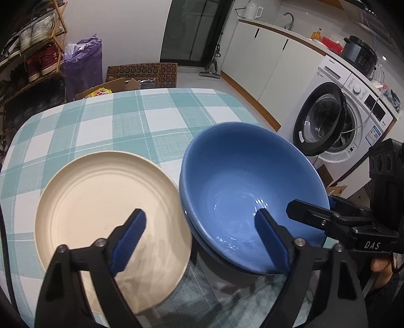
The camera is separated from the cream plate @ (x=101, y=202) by 17 centimeters.
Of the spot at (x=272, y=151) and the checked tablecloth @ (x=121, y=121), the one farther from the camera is the checked tablecloth @ (x=121, y=121).
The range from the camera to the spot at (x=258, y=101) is 136 centimeters.
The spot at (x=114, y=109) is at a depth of 30 centimeters.
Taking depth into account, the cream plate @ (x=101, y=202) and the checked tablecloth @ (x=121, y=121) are 18 centimeters apart.
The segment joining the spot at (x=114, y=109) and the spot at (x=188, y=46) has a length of 165 centimeters.
